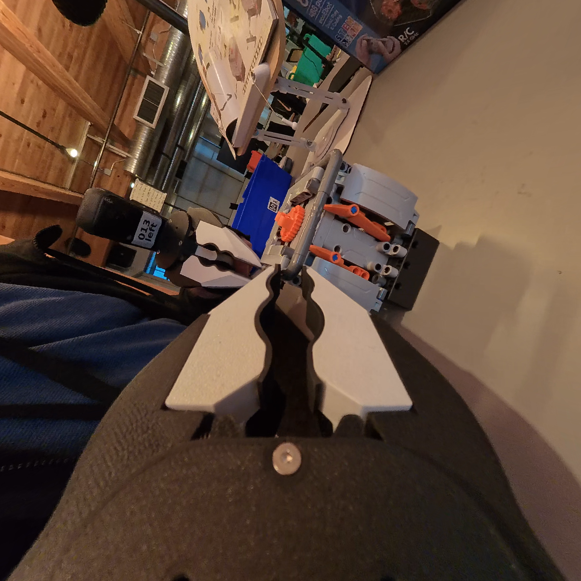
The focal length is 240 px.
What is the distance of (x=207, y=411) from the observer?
6.2 cm

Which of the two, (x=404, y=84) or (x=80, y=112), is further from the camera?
(x=80, y=112)

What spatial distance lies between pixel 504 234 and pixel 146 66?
6.17m

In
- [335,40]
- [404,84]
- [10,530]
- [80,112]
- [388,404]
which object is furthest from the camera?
[80,112]

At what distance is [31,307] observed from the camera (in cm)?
25.2

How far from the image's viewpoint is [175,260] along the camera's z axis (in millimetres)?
279

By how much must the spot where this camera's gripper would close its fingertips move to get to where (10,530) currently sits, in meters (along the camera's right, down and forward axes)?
(-0.184, 0.172, 0.007)

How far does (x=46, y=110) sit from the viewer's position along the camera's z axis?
3.03 metres

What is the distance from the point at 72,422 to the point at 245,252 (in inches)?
8.09

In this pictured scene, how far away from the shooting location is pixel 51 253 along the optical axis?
33.7 cm

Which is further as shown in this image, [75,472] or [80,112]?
[80,112]

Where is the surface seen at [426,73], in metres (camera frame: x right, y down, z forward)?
(0.156, -0.249, 0.280)

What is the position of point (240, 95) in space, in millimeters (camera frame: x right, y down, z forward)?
(-89, -347, 433)

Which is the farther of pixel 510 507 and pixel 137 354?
pixel 137 354

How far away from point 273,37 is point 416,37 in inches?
7.54

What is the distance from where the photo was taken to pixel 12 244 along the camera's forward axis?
12.82 inches

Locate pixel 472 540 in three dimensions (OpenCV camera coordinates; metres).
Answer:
(0.030, 0.041, 0.040)

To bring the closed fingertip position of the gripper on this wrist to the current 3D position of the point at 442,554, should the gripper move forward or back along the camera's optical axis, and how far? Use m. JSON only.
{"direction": "back", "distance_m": 0.114}

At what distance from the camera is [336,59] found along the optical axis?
90.25 inches

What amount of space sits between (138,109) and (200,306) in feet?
16.91

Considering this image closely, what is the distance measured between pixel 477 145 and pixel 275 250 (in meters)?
0.17

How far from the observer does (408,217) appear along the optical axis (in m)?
0.17

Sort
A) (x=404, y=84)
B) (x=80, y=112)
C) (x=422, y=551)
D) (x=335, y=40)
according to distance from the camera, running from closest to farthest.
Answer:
(x=422, y=551)
(x=404, y=84)
(x=335, y=40)
(x=80, y=112)

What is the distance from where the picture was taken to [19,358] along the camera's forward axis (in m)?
0.21

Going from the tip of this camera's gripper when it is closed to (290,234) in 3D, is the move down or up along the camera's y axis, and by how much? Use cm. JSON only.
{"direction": "up", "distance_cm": 2.5}

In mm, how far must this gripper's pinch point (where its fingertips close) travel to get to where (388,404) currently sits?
102

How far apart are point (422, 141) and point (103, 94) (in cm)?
561.6
